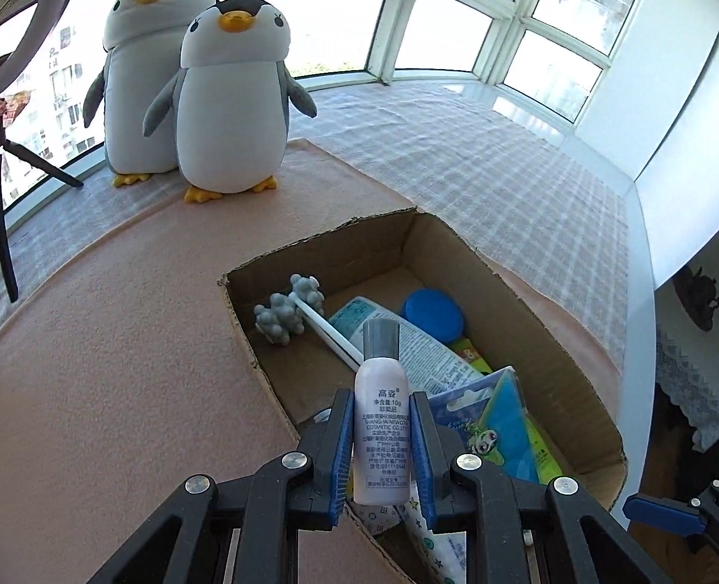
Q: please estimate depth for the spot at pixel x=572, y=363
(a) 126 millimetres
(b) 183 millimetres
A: b
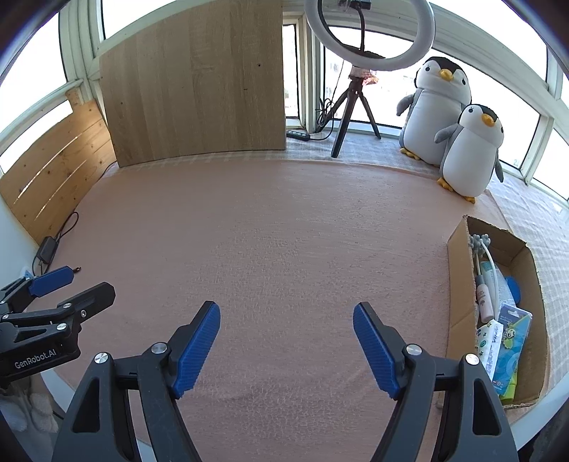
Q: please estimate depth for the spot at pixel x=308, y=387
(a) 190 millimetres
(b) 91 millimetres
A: a
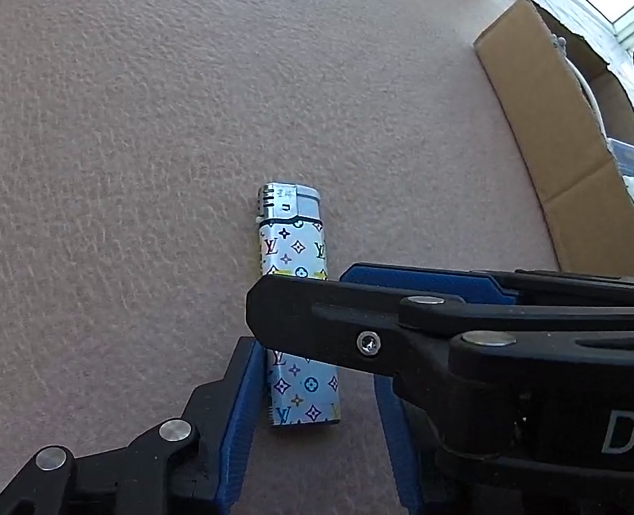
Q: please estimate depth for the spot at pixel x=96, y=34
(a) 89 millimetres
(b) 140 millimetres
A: b
